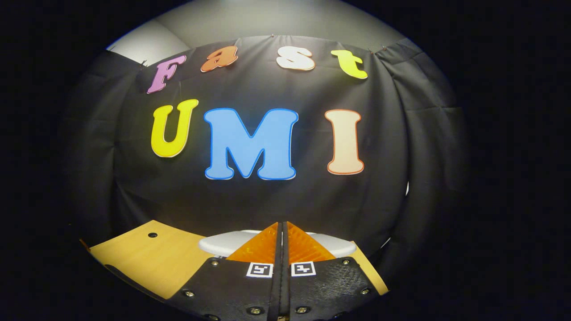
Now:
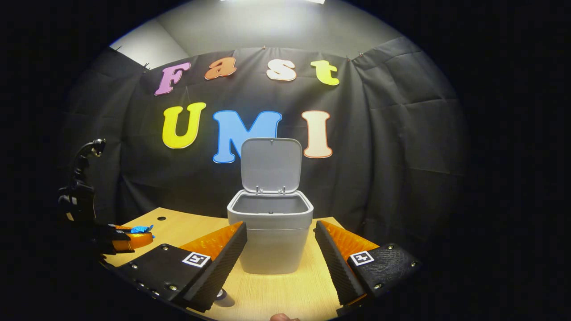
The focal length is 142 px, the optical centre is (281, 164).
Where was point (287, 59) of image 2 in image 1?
[301, 46]
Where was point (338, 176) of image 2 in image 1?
[367, 197]
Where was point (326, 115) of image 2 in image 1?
[357, 116]
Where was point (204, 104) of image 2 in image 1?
[196, 101]
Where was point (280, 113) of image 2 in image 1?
[295, 112]
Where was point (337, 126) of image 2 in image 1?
[369, 131]
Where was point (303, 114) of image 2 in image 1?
[327, 114]
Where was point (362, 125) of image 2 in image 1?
[397, 131]
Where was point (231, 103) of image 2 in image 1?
[230, 99]
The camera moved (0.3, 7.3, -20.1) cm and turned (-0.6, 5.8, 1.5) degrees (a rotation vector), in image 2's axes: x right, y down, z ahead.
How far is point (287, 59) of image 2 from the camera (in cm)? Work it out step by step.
Match in image 1: (301, 46)
Lens distortion: too large to triangulate
Estimated depth ≈ 70.4 cm
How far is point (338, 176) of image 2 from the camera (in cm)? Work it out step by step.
Match in image 1: (367, 197)
Lens distortion: too large to triangulate
Estimated depth ≈ 77.6 cm
